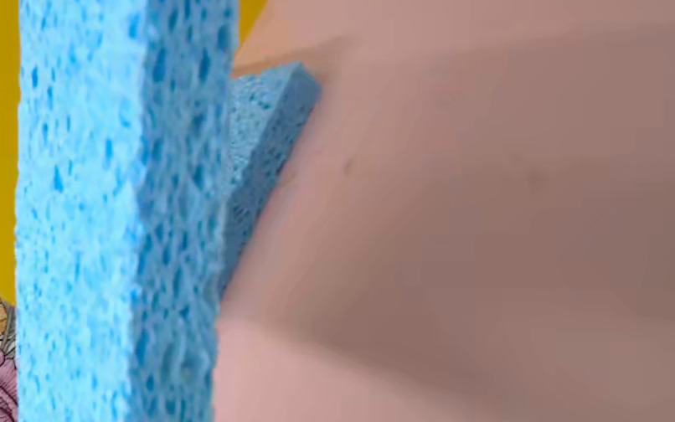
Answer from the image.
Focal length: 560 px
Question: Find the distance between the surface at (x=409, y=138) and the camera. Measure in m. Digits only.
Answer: 0.187

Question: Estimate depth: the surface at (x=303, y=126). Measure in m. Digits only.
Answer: 0.221

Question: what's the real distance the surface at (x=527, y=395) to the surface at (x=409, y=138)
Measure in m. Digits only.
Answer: 0.080

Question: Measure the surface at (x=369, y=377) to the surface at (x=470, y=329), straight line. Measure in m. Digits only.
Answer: 0.025

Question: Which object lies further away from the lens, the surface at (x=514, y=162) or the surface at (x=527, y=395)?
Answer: surface at (x=514, y=162)

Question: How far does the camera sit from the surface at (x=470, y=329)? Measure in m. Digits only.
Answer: 0.145

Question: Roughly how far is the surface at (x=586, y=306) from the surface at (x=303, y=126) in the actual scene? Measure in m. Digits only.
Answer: 0.115

